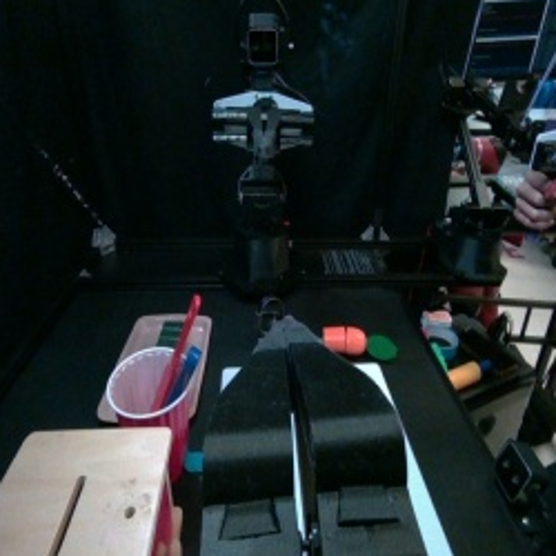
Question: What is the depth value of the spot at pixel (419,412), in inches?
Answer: 19.4 in

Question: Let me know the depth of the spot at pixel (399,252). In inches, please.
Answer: 36.2 in

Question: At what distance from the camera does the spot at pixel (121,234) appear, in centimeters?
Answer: 88.3 cm

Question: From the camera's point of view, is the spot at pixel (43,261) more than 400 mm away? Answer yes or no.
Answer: Yes

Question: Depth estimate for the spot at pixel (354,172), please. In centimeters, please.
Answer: 86.6 cm

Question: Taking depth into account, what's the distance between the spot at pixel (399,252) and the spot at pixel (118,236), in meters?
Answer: 0.737 m

